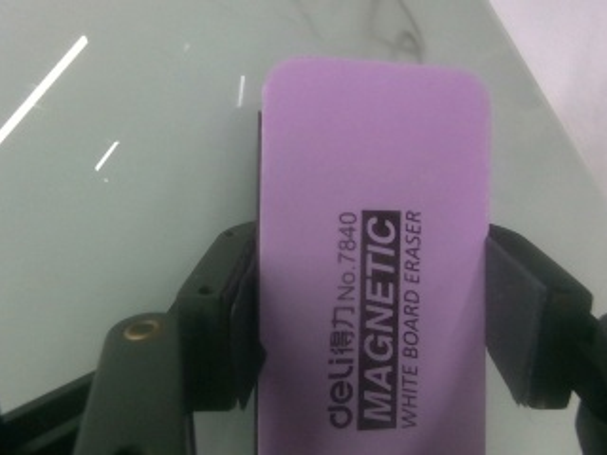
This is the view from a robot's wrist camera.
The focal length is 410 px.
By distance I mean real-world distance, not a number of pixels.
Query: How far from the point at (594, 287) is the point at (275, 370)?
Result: roughly 0.222 m
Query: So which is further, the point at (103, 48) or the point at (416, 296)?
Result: the point at (103, 48)
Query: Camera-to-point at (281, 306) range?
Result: roughly 0.078 m
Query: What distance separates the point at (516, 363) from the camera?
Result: roughly 0.072 m
